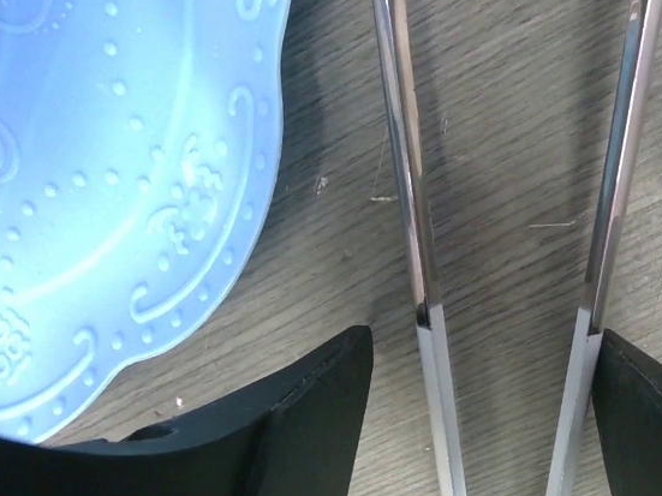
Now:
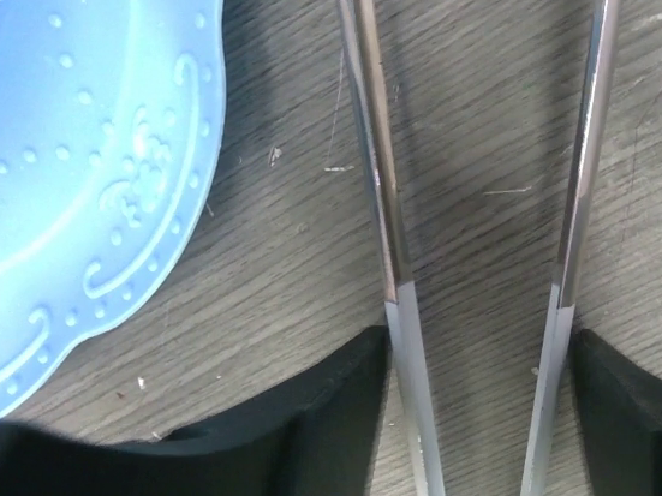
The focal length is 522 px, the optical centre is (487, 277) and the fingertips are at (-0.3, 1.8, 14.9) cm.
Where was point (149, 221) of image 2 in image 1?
[198, 249]
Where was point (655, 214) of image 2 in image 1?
out of view
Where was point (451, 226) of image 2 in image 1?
[494, 257]
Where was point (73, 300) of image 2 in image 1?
[119, 324]
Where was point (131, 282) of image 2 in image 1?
[180, 309]
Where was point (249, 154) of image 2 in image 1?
[295, 182]
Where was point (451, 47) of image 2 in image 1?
[502, 82]
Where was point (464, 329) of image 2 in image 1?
[503, 358]
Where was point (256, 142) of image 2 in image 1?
[303, 170]
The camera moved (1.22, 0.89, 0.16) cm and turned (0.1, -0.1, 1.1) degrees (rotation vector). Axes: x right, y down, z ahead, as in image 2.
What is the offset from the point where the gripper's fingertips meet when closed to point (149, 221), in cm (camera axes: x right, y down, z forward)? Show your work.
Same point in image 1: (198, 249)
Lens distortion: small
Corrected for the turn = (198, 249) rotated by (-0.1, 0.1, -1.1) degrees = (199, 255)
Parallax in x = 199 - 149 = 50 px
Pixels from centre = 199 - 487 = -288 px
Depth = (focal length × move right - pixels from centre × move ahead) / parallax = (522 × 1.22 - (-288) × 0.16) / 50 = (636.84 - (-46.08)) / 50 = 682.92 / 50 = 13.7 cm
Right of the camera = (x - centre x) × depth / focal length = (149 - 487) × 13.7 / 522 = -8.9 cm
Down from the camera = (y - centre y) × depth / focal length = (221 - 277) × 13.7 / 522 = -1.5 cm
Offset = (right, down, depth) - fingertips = (-8.9, -1.5, 13.7) - (-0.3, 1.8, 14.9) = (-8.6, -3.3, -1.2) cm
If I closed now, would that point be between the fingertips? no
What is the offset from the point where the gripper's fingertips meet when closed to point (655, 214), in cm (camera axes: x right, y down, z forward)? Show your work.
Same point in image 1: out of view, so can't triangulate
Estimated depth ≈ 14.1 cm
Right of the camera = (x - centre x) × depth / focal length = (655 - 487) × 14.1 / 522 = 4.5 cm
Down from the camera = (y - centre y) × depth / focal length = (214 - 277) × 14.1 / 522 = -1.7 cm
Offset = (right, down, depth) - fingertips = (4.5, -1.7, 14.1) - (-0.3, 1.8, 14.9) = (4.8, -3.5, -0.8) cm
If I closed now, would that point be between the fingertips? no
